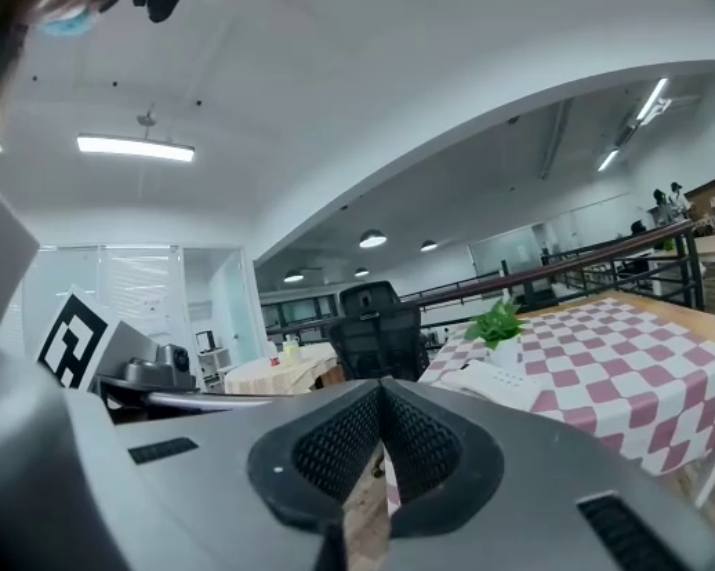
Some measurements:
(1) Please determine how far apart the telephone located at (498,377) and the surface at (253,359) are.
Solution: Roughly 3.51 m
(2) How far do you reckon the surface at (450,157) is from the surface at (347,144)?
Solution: Roughly 2.25 m
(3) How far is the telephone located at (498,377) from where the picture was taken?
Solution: Roughly 0.41 m
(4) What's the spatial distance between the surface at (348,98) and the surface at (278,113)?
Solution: Roughly 0.93 m
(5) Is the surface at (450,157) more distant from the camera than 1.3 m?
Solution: Yes
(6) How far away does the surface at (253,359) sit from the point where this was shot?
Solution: Roughly 3.13 m
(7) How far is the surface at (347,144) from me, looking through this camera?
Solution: Roughly 1.89 m
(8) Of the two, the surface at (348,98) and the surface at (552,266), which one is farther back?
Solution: The surface at (348,98)
